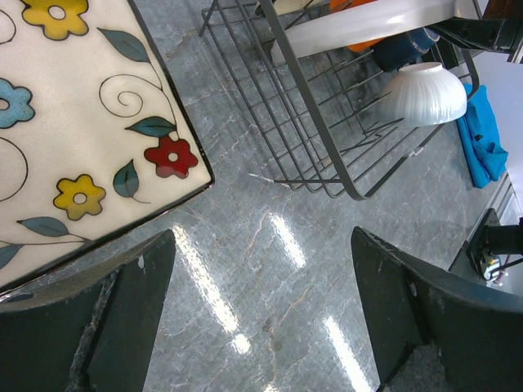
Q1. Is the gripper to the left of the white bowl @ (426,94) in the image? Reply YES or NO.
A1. YES

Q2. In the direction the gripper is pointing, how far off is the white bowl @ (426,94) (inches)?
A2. about 11.0 in

